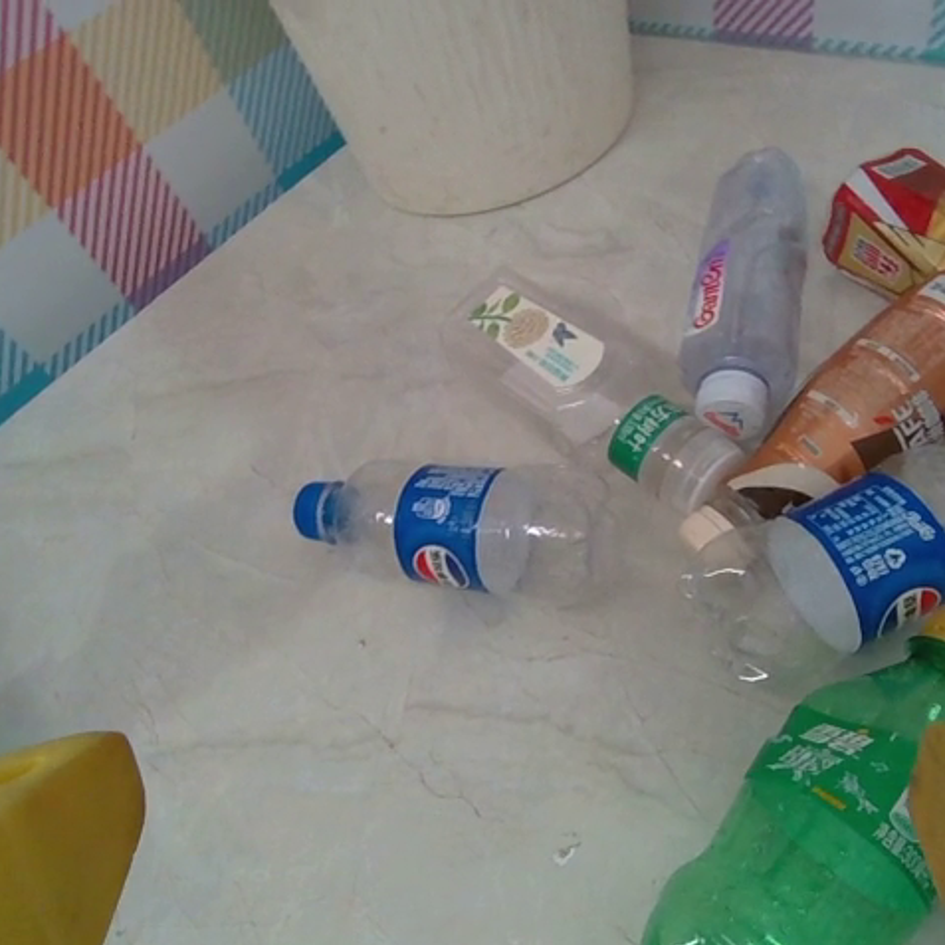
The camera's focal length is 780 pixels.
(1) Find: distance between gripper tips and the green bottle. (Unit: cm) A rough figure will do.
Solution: 17
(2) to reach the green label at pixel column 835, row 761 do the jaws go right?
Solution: Yes
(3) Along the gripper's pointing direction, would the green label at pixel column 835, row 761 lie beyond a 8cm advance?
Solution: Yes
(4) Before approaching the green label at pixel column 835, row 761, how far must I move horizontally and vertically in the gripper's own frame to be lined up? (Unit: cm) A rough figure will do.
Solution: right: 10 and down: 11
